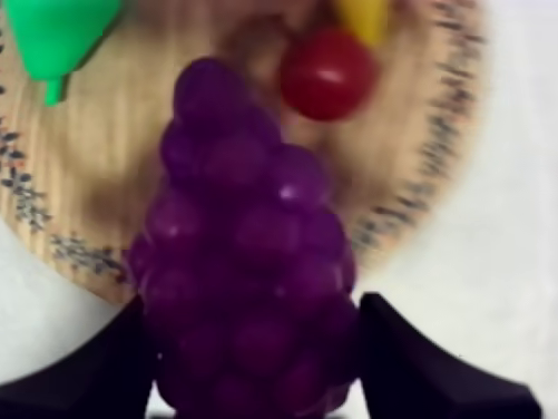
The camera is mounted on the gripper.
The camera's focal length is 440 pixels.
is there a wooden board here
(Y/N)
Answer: Y
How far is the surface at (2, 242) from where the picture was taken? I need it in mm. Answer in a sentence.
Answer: I'd estimate 217 mm.
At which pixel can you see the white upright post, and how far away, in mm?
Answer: I don't see a white upright post.
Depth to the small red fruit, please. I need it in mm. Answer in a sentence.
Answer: The small red fruit sits about 180 mm away.
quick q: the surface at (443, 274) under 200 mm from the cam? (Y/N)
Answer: N
